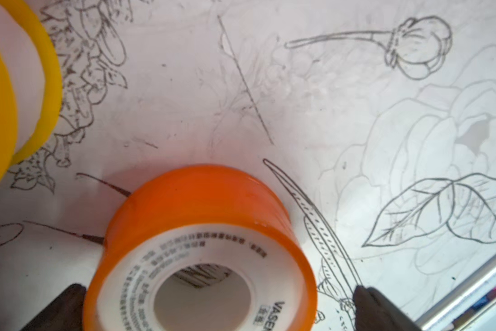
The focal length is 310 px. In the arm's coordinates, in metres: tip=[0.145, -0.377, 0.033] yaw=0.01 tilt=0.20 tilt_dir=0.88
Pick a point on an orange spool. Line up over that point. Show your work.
Orange spool: pixel (199, 202)
Spot straight below the gripper: (218, 252)
Error right in the image ≈ -0.008 m
Error up in the image ≈ 0.033 m
Image right, in the arm's axes = (cos(yaw), sin(yaw)) = (cos(0.01), sin(0.01)) = (1.000, 0.010)
Image up, in the arm's axes = (-sin(yaw), cos(yaw)) = (-0.010, 1.000)
Move = error right * image right + error up * image up = -0.008 * (1.000, 0.010) + 0.033 * (-0.010, 1.000) = (-0.008, 0.033) m
Target = tip + move = (0.145, -0.377) + (-0.008, 0.033) = (0.137, -0.344) m
Distance to move = sqrt((-0.008)^2 + 0.033^2) = 0.034 m
Lined up before moving (within 0.02 m)? 0.034 >= 0.02, so no
